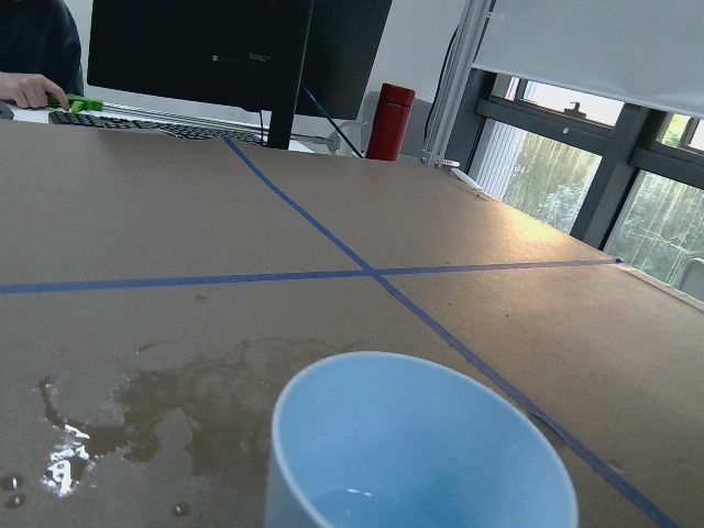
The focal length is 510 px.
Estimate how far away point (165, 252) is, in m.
0.377
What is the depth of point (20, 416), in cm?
21.2
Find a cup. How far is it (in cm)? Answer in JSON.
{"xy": [389, 440], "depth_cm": 16.1}
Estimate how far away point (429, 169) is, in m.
0.909
